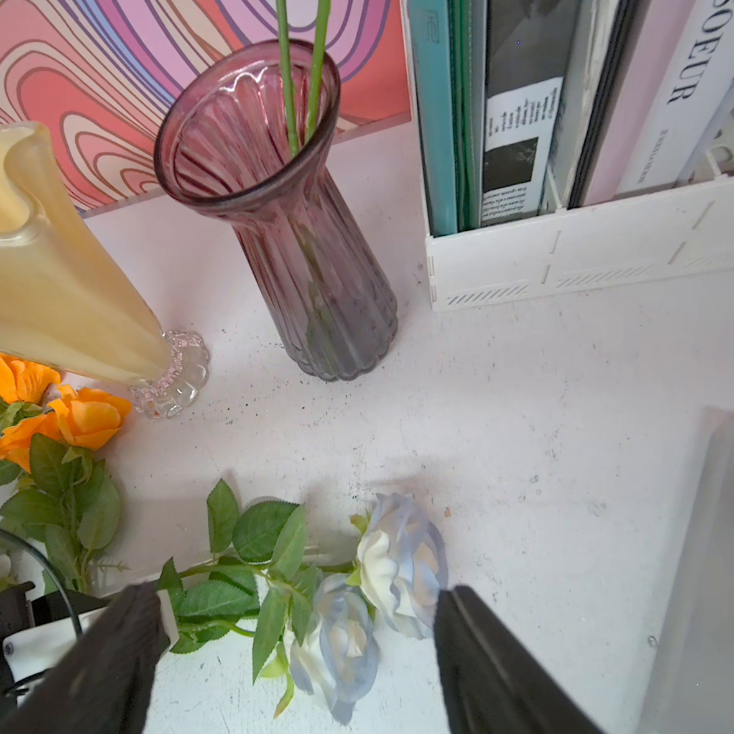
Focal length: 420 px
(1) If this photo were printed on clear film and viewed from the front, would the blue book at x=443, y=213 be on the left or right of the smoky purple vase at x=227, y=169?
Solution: Right
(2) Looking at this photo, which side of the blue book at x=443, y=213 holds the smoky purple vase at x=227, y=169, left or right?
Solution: Left
